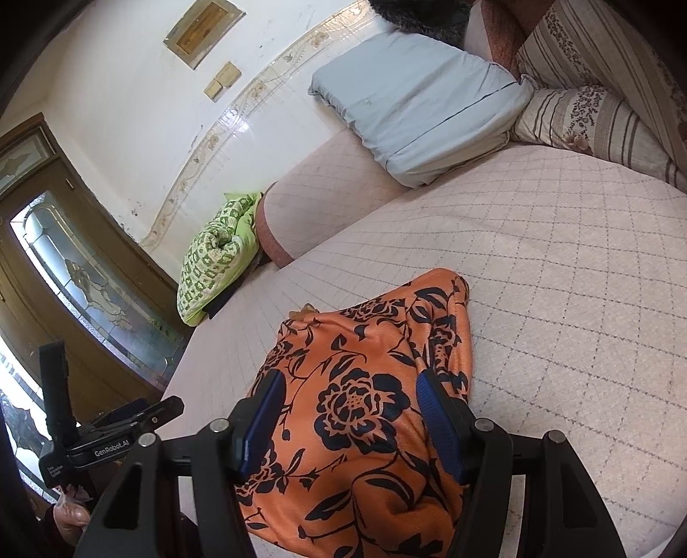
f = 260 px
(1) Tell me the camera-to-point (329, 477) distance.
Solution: 134mm
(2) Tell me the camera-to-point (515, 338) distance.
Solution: 181mm
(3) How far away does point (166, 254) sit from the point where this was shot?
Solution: 1308mm
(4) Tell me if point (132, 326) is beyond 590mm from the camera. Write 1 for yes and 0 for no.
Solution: 1
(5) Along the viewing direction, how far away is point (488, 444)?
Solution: 62mm
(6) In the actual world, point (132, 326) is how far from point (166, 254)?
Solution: 495mm
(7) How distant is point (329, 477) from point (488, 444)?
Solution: 110mm
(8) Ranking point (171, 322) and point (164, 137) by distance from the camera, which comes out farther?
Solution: point (171, 322)
